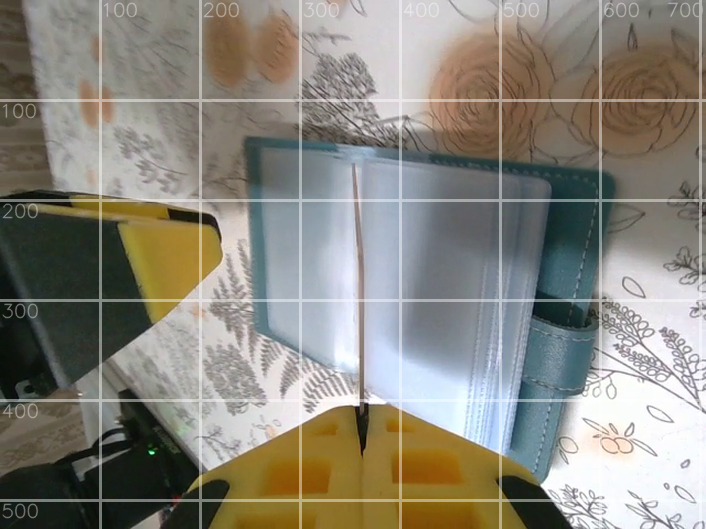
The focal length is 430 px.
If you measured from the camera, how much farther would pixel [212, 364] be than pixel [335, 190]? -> Around 13.2 centimetres.
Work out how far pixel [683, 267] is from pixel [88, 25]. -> Around 40.2 centimetres.
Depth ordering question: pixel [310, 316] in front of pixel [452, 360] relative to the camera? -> Nope.
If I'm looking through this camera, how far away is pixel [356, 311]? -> Around 18.2 centimetres.
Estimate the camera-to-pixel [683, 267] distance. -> Around 10.8 centimetres.
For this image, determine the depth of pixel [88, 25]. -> Around 32.4 centimetres.
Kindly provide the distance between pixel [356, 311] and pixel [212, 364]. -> Around 17.0 centimetres.
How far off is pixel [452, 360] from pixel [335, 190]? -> Around 8.0 centimetres.
